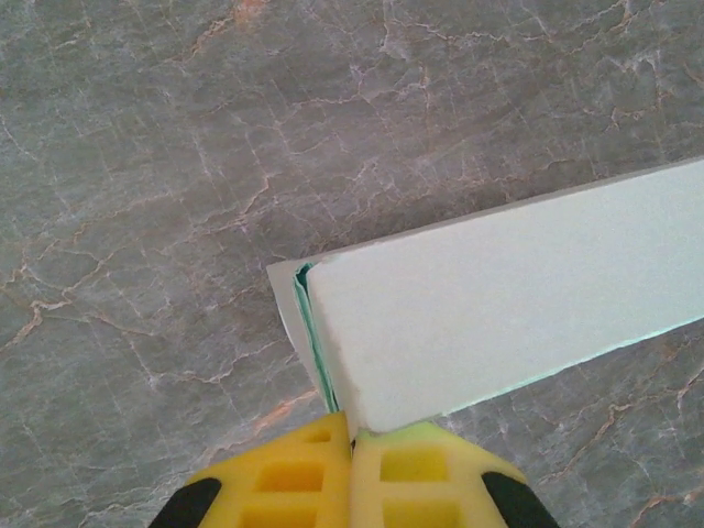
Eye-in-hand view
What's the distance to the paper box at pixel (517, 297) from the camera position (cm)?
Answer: 10.0 cm.
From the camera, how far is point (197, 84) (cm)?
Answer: It's roughly 18.1 cm from the lens.
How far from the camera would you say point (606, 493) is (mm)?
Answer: Approximately 244 mm.
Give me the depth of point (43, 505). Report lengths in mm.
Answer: Looks like 178 mm.
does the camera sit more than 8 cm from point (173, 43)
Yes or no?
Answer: Yes.
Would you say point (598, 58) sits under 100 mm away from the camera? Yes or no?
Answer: No.
